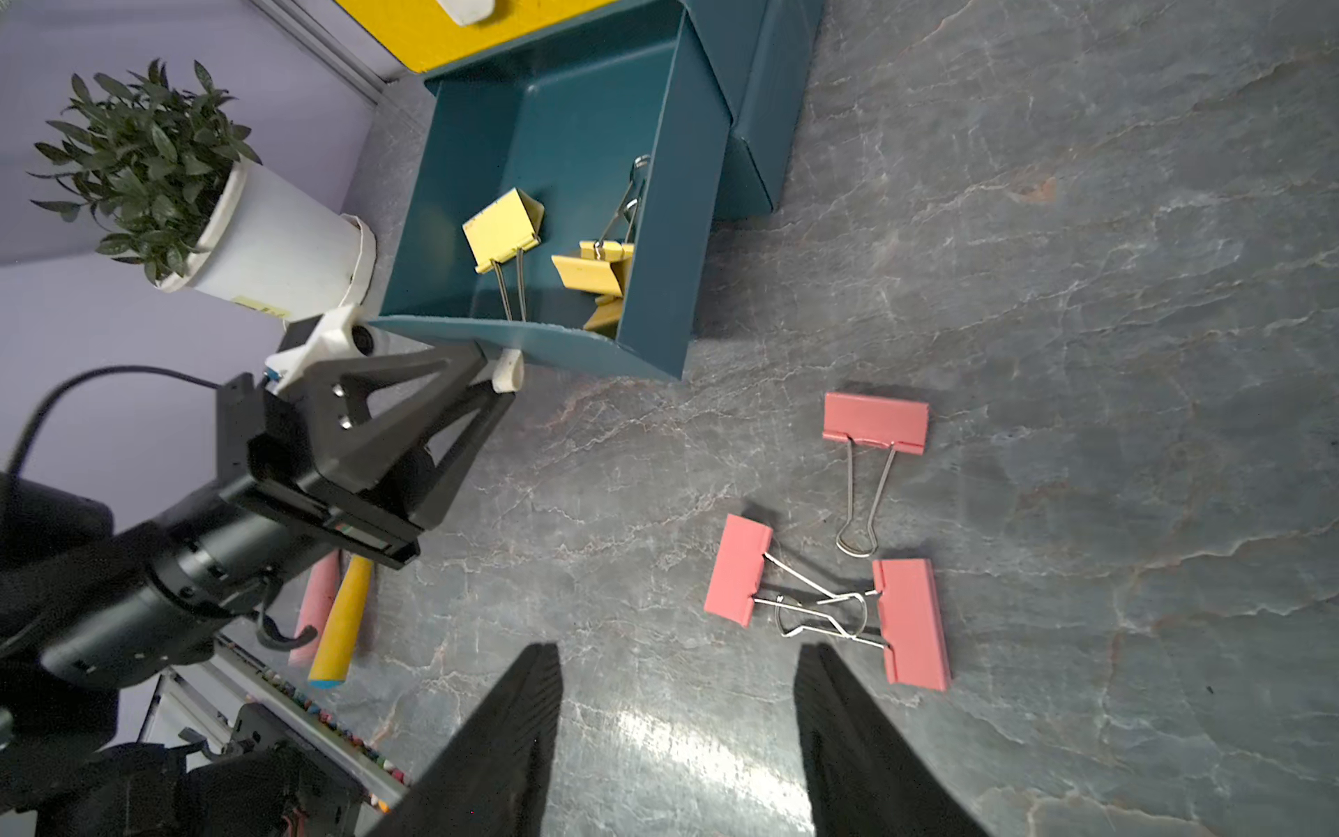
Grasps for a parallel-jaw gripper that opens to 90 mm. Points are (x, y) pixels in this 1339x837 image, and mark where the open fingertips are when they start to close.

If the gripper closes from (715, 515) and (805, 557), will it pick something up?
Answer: Yes

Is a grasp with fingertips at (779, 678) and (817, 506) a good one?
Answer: No

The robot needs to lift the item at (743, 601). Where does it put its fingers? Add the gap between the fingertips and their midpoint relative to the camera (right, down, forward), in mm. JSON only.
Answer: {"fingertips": [[709, 555], [792, 587]], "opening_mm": 50, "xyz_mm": [43, 85, 264]}

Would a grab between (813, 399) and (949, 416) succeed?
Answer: Yes

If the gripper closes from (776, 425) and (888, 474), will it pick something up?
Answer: No

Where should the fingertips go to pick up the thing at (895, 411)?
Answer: [[817, 407], [941, 451]]

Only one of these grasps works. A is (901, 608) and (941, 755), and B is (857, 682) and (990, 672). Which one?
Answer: B

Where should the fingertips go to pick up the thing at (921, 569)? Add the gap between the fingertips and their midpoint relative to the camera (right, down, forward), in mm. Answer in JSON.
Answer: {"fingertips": [[894, 536], [907, 709]], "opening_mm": 72, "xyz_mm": [110, 95, 226]}

